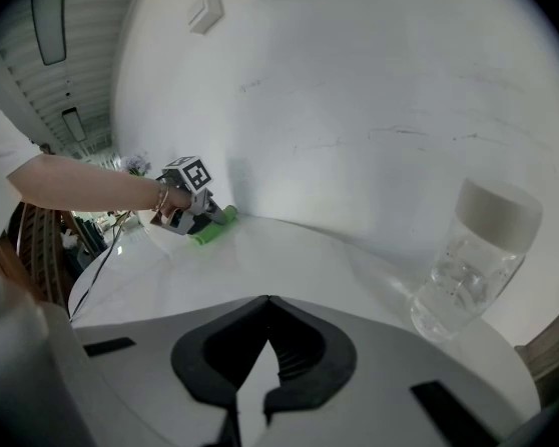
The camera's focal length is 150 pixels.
Camera-to-pixel (218, 245) range, in inches? Leave out the unit.
12.8
How far would I have to move to get from pixel (131, 193) to pixel (219, 305) in a straight line, in inches? Leave out the unit.
9.8
Is pixel (226, 230) or pixel (219, 305) the nearer one?
pixel (219, 305)
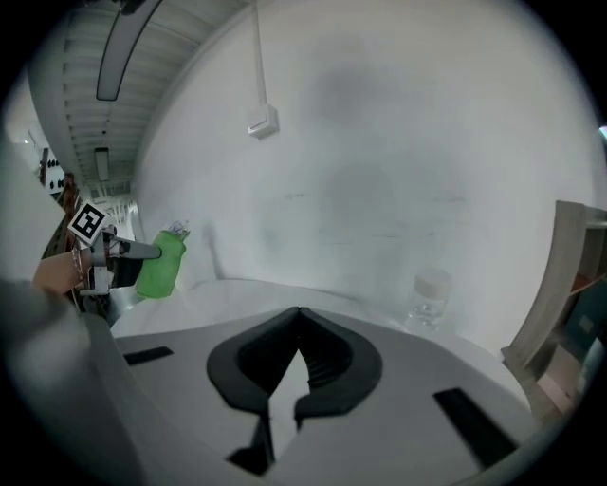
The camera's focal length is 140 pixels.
Camera-to-wall seen at (351, 209) range, in inches? Leave out the unit.
14.4
How far would I have to move to get from the wall seen at (351, 209) to pixel (184, 187) in a straight line, in inches? Leave out the unit.
36.9
Is pixel (184, 187) or pixel (289, 237) the nearer one?
pixel (289, 237)
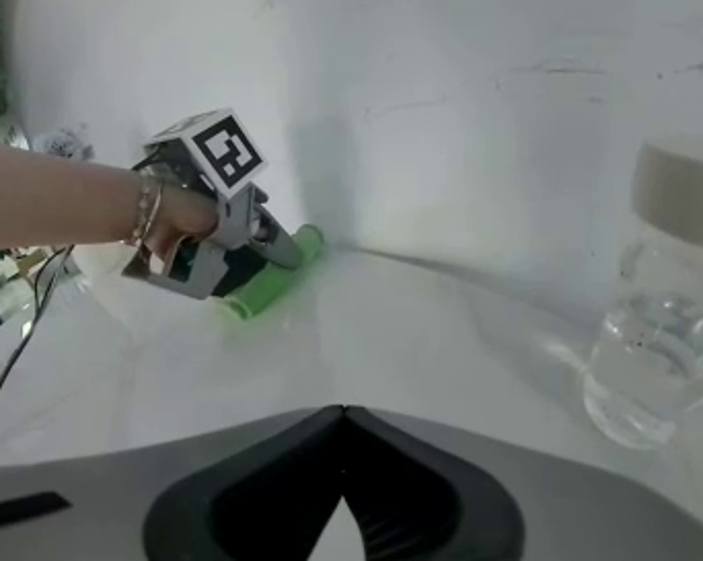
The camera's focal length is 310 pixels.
Camera-to-green cloth seen at (257, 282) range, in inches? Leave out the unit.
12.7
How far would I have to move to get from pixel (233, 192) to the green cloth seen at (257, 282) in a straight line, in inches? Leave out the unit.
4.5
